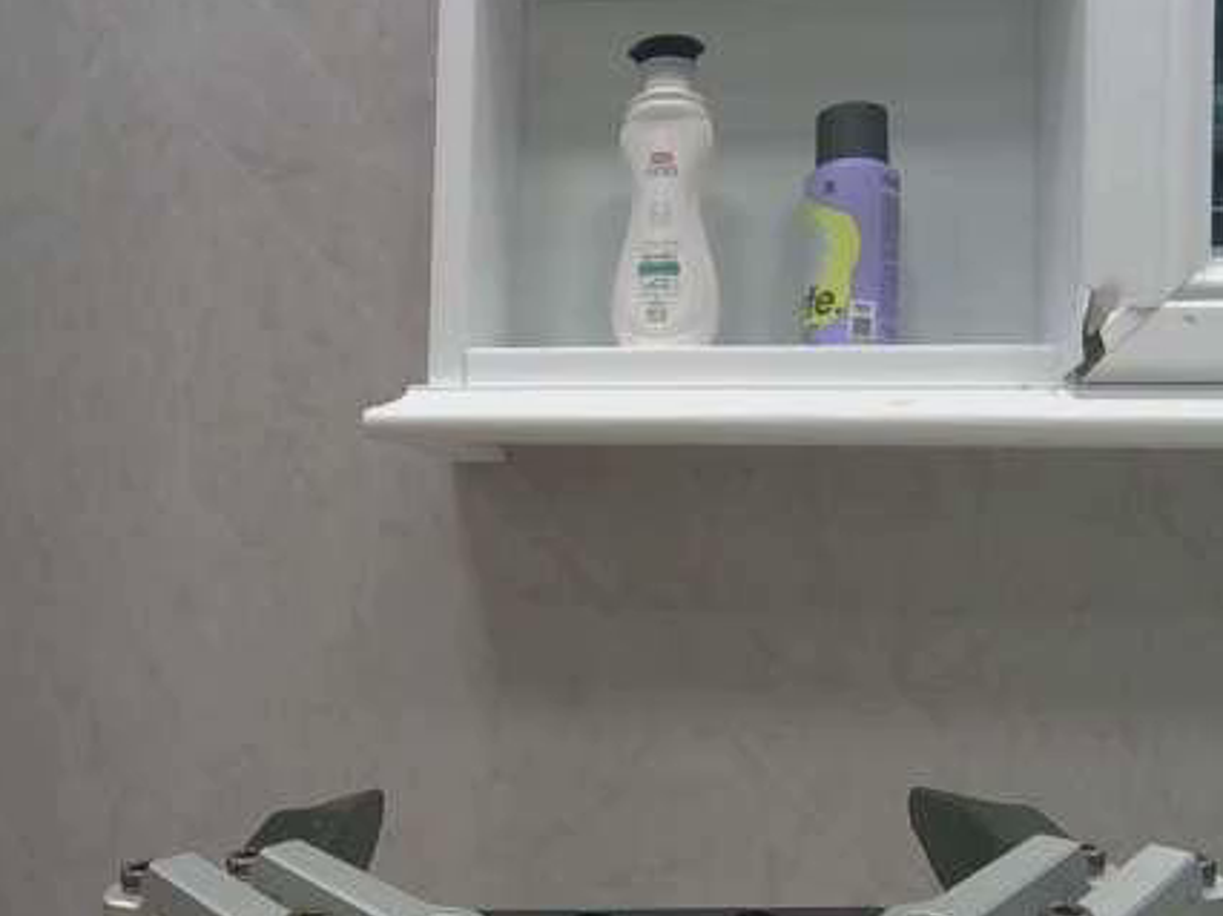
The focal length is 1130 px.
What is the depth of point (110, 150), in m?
0.64
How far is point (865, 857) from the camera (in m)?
0.56
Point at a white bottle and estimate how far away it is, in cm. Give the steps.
Pixel: (664, 294)
Opposite edges: (664, 35), (664, 346)
Size in pixels = 346 - 35 = 311 px
Actual size ≈ 14.3 cm
Distance = focal length × actual size / size in pixels = 1130 × 14.3 / 311 = 52.0 cm
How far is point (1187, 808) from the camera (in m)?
0.53
